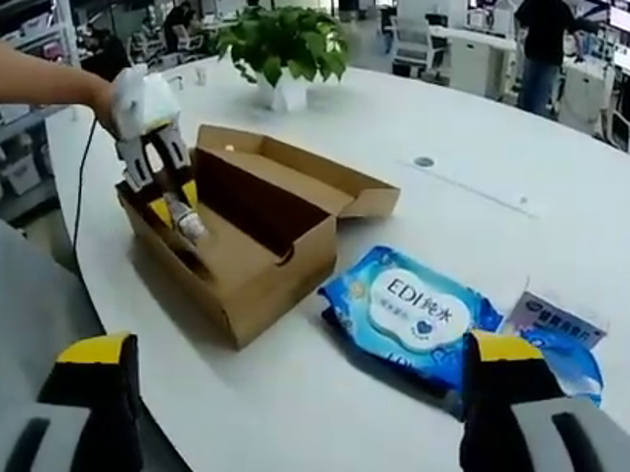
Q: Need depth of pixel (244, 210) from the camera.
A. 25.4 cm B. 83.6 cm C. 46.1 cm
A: C
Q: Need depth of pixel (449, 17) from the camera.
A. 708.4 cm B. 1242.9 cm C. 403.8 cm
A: C
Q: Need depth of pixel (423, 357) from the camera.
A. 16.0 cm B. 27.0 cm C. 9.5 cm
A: B
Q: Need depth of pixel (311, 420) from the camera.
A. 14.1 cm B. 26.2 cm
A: B
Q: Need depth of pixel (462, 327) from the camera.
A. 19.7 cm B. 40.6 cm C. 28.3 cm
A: C
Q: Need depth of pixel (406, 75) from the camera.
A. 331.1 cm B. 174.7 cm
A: A
